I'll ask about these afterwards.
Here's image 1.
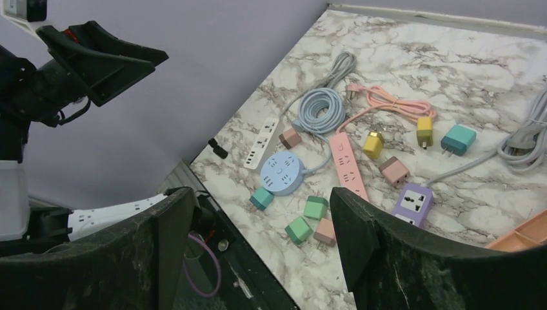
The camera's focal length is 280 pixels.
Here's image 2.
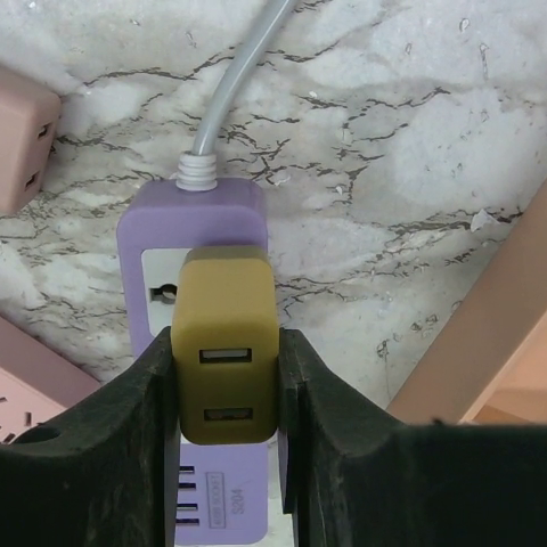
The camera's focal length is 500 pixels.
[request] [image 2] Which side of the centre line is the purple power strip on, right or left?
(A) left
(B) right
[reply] A
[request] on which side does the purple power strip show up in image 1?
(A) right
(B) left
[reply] A
